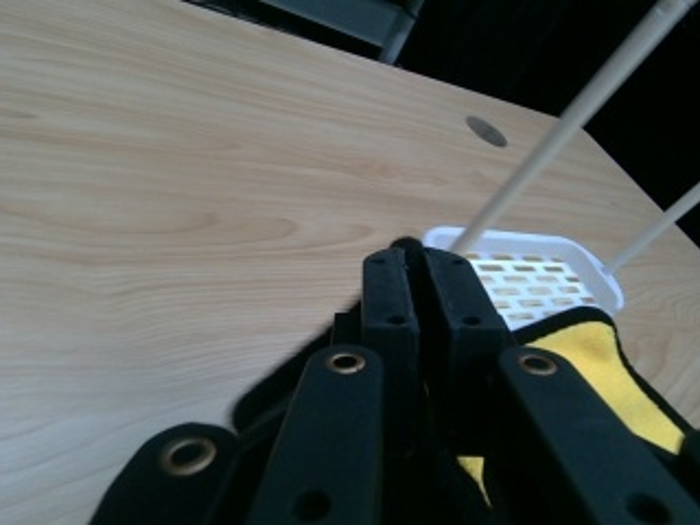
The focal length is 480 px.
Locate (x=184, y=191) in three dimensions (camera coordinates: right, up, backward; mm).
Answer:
(-82, 35, -239)

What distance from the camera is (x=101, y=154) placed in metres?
0.231

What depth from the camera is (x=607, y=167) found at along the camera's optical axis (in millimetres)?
575

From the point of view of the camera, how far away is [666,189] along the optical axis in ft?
2.271

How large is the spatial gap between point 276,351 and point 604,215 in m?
0.399

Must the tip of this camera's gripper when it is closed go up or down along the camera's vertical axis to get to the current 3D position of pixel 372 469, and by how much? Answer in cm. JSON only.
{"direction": "down", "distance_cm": 2.0}

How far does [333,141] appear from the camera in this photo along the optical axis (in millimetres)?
333

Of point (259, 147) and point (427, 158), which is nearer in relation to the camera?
point (259, 147)

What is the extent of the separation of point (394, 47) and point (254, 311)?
1.728 m

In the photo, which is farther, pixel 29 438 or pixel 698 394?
pixel 698 394

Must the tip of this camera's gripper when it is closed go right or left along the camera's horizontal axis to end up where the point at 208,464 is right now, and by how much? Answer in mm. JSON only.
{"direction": "left", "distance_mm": 30}

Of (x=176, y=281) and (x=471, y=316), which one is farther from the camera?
(x=176, y=281)

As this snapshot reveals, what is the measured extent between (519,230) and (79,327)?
0.303 m

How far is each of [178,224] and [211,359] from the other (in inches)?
2.83

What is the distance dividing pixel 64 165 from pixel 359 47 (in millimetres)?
1901

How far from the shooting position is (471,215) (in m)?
0.348

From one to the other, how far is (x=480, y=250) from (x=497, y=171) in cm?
15.5

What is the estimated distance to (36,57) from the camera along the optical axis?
0.842ft

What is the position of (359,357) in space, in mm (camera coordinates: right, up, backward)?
(2, -14, -72)

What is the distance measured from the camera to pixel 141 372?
0.171 m

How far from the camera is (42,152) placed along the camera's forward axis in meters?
0.217

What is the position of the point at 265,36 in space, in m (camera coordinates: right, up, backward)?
(-0.070, 0.190, -0.399)

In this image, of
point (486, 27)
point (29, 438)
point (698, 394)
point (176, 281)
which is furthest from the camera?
point (486, 27)

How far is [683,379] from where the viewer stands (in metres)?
0.325

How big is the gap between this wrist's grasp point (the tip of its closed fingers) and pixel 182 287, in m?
0.123

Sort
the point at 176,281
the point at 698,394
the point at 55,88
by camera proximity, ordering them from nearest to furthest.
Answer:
the point at 176,281 < the point at 55,88 < the point at 698,394

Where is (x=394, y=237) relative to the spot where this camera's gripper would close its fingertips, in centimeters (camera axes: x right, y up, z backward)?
(1.4, 1.7, -17.7)
